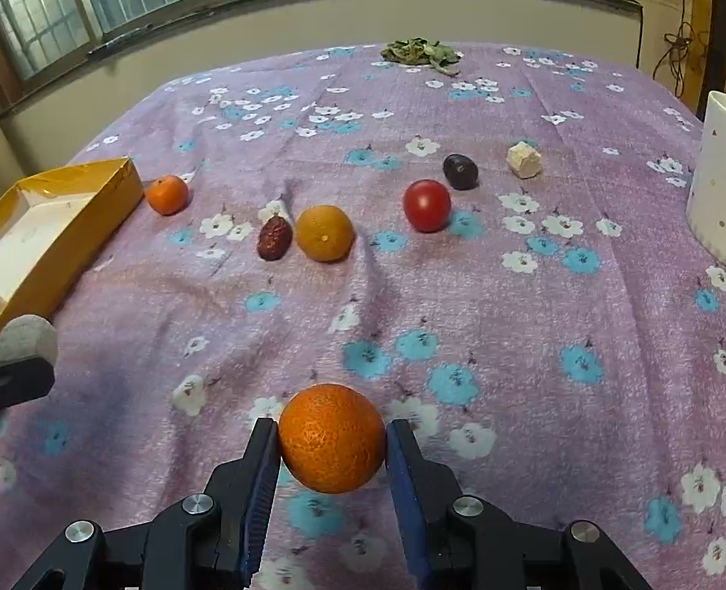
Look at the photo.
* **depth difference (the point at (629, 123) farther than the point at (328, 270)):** 111 mm
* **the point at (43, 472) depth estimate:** 151 mm
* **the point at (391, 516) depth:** 134 mm
